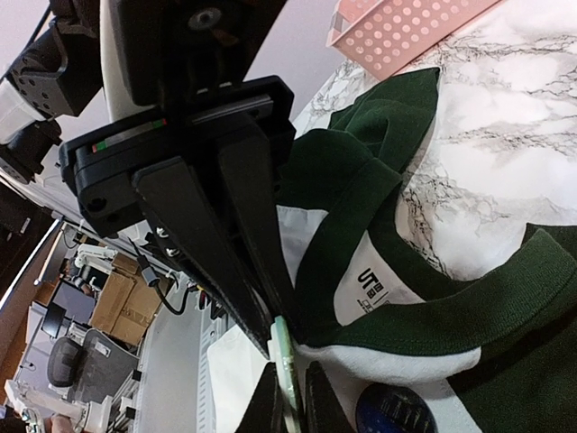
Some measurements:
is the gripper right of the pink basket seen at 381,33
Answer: nope
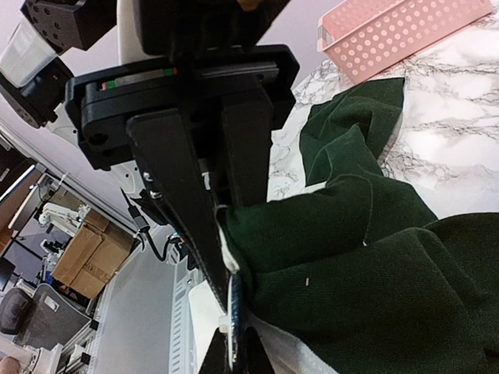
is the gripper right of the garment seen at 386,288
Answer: nope
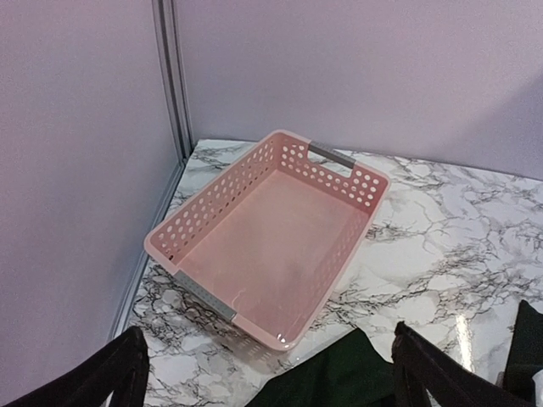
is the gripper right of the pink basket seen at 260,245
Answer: yep
